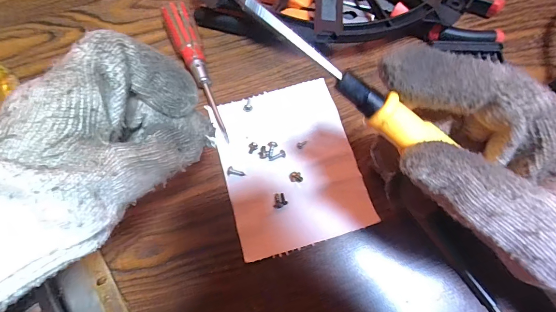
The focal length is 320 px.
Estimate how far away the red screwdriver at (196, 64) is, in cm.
27.1
